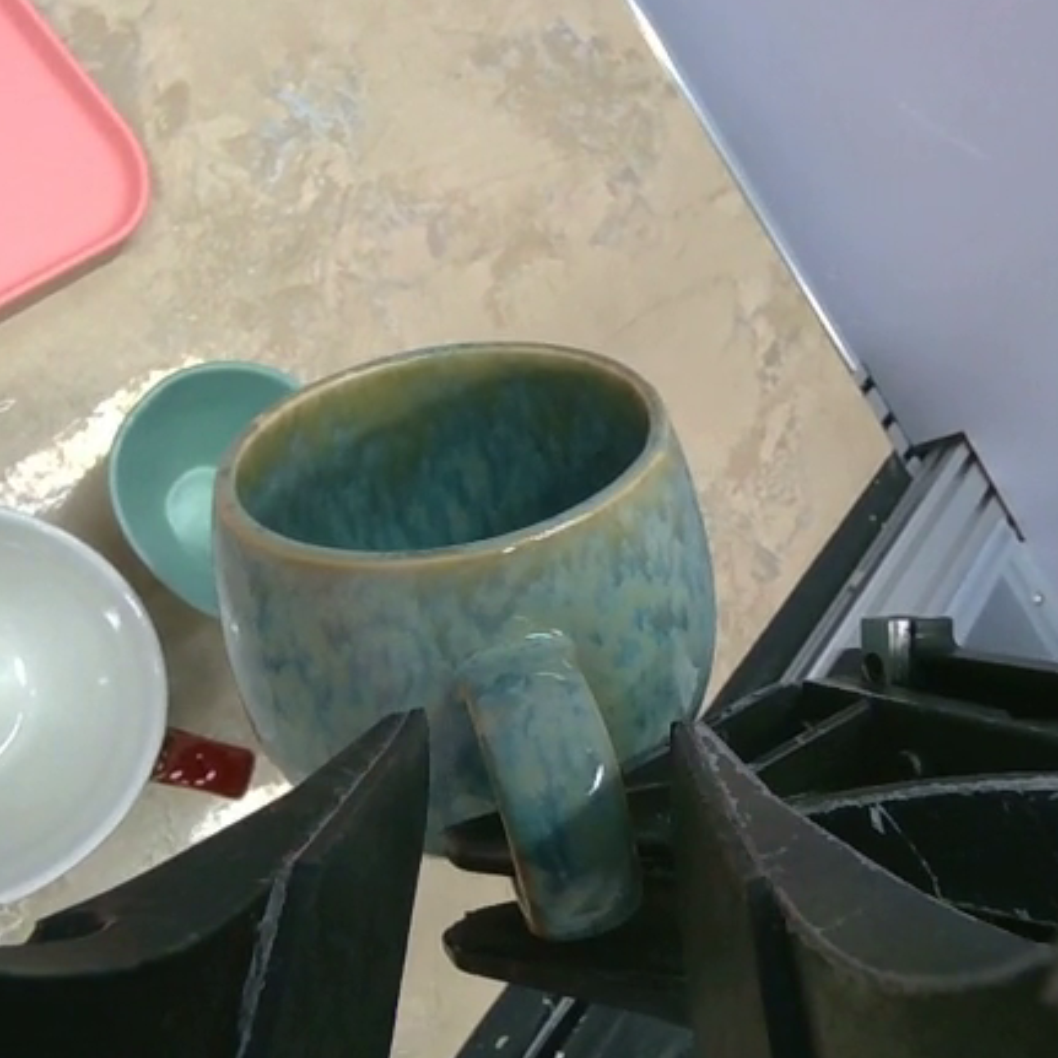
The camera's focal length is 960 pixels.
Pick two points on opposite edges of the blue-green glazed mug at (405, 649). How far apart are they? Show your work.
Real size ≈ 9.2 cm
Edges: (231, 663), (715, 626)
Apparent size = sqrt((715 - 231)^2 + (663 - 626)^2) = 485 px
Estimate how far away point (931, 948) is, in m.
0.065
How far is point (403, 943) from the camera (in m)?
0.124
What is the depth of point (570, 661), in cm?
15.9
